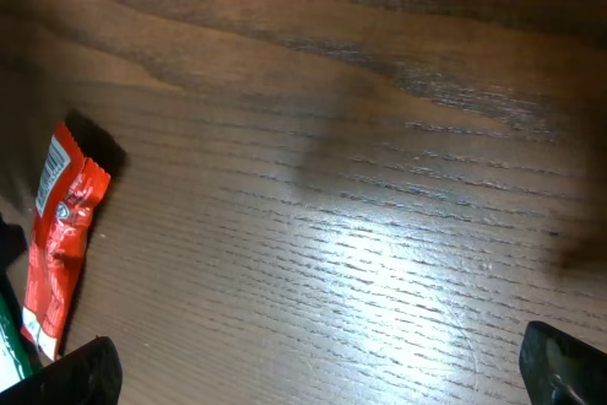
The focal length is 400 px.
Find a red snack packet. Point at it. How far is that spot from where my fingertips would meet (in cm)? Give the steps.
Where the fingertips would meet: pixel (309, 365), depth: about 9.5 cm
Red snack packet: pixel (75, 182), depth: about 15.8 cm
Forward = object depth - fingertip depth = 15.8 - 9.5 = 6.3 cm
Right of the fingertips: about -9.4 cm
Down from the fingertips: about -5.0 cm
Straight-line distance = sqrt(forward^2 + right^2 + down^2) = sqrt(6.3^2 + (-9.4)^2 + (-5.0)^2) = 12.4 cm
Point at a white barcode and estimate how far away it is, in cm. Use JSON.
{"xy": [59, 160], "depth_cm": 16.2}
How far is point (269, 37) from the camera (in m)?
0.117
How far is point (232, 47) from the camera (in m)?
0.123
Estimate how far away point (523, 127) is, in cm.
9.9
